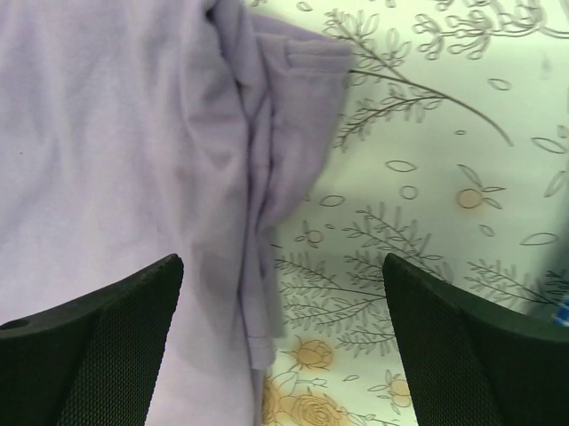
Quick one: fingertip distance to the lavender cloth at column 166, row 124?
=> 7.9 centimetres
